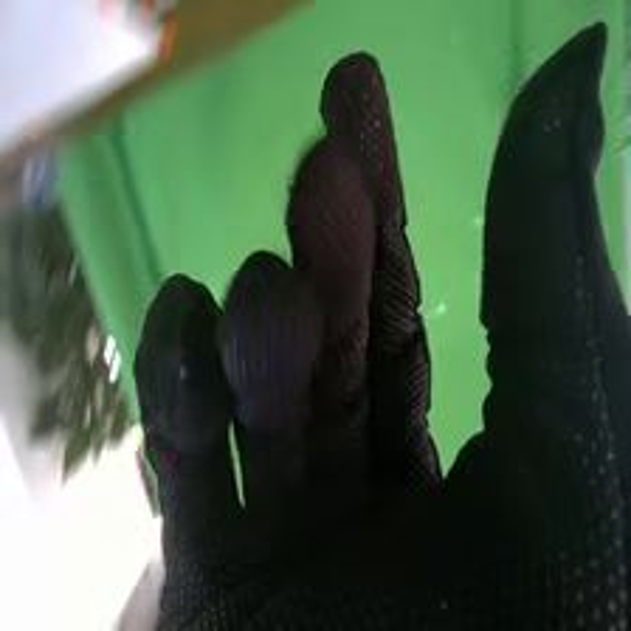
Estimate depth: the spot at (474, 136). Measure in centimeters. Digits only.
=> 107.9
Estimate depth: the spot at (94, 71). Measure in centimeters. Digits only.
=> 27.8
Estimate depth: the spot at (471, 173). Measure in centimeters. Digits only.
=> 109.9
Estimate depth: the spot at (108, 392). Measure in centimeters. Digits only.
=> 278.3
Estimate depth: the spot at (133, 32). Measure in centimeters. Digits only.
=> 26.2
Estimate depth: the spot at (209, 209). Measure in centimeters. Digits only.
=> 116.0
